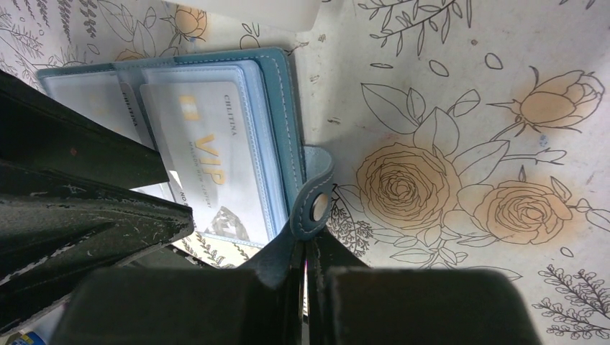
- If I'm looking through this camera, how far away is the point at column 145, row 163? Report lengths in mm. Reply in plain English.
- Its depth is about 159 mm.
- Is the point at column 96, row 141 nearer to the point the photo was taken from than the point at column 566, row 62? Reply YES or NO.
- NO.
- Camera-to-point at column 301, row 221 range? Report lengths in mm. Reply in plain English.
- Depth: 113 mm.
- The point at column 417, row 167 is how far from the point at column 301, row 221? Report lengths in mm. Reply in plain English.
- ~49 mm
